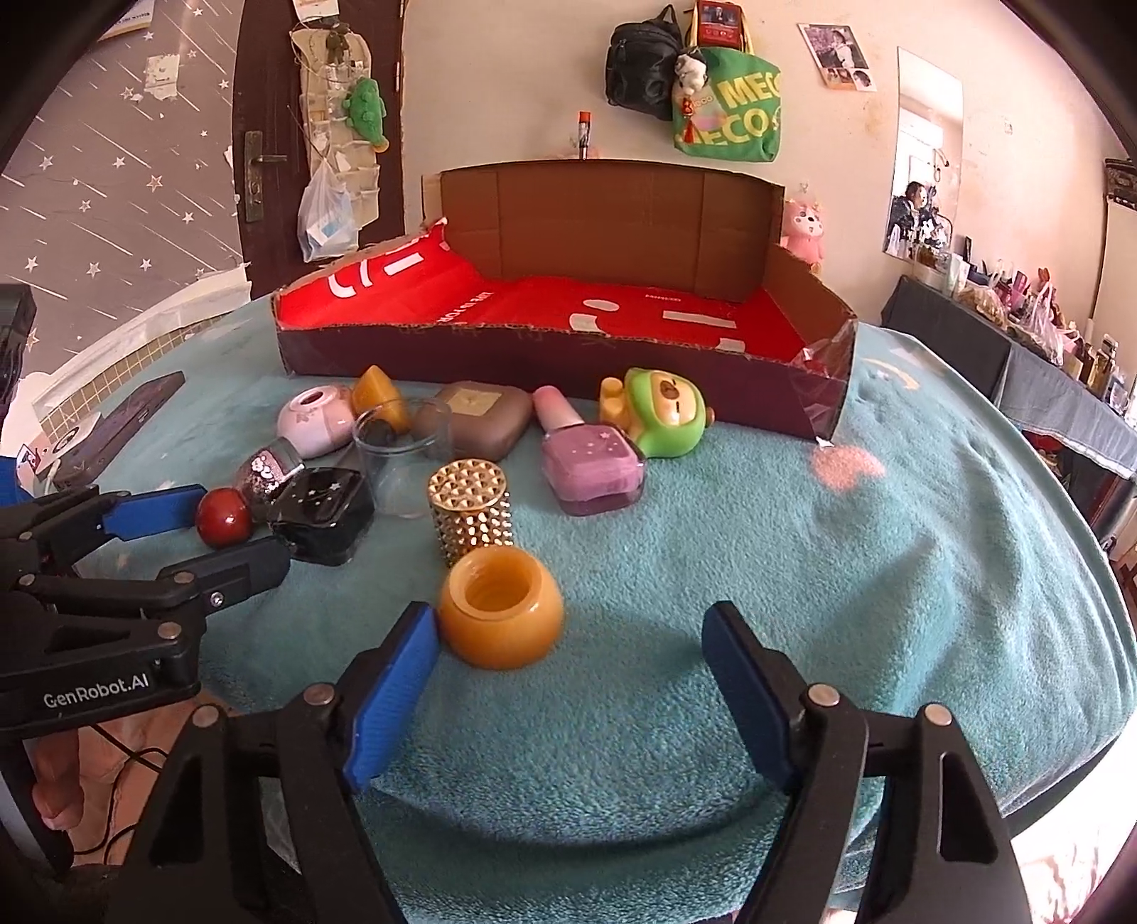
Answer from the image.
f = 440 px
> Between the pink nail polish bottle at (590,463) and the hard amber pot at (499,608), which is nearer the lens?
the hard amber pot
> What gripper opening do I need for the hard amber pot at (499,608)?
3.4 centimeters
